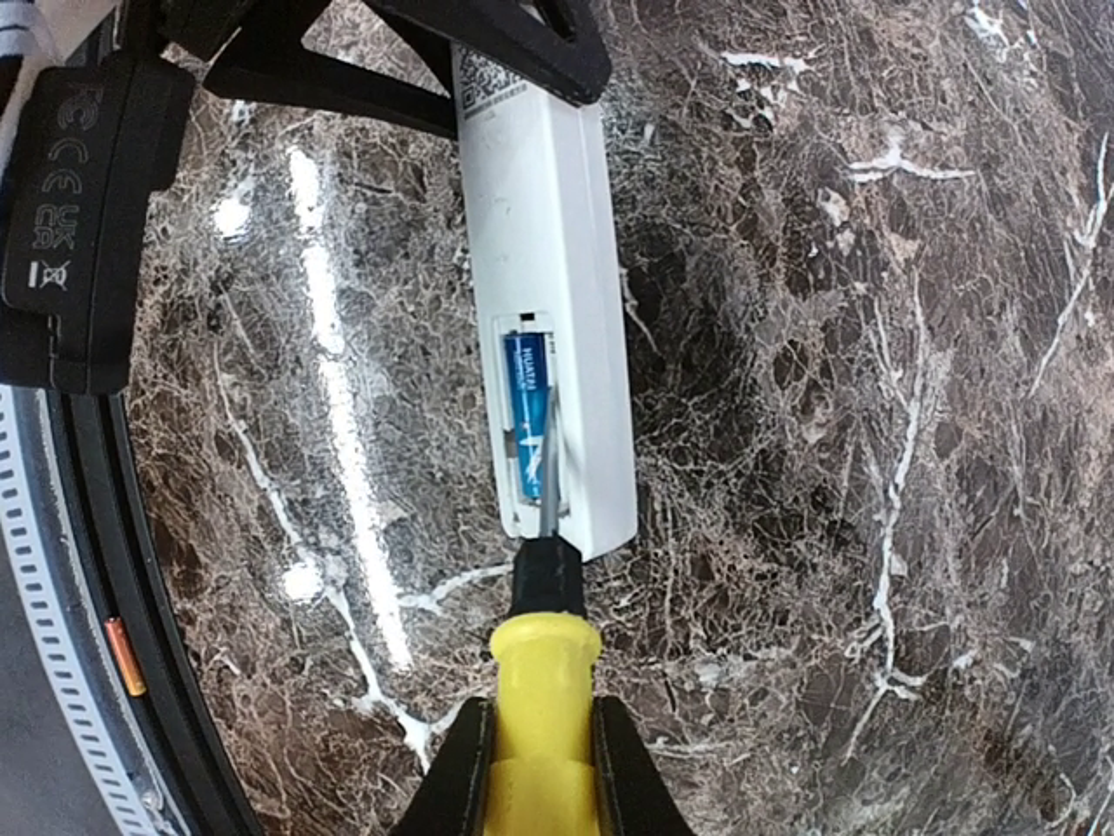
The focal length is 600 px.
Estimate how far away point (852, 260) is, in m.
0.216
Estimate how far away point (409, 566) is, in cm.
23.5
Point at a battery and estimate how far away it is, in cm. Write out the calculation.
Pixel: (528, 375)
Opposite edges: (523, 332), (537, 499)
Size in pixels = sqrt((537 - 523)^2 + (499 - 332)^2) = 168 px
Real size ≈ 4.3 cm
Distance = focal length * real size / size in pixels = 600 * 4.3 / 168 = 15.4 cm
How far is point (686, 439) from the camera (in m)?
0.226
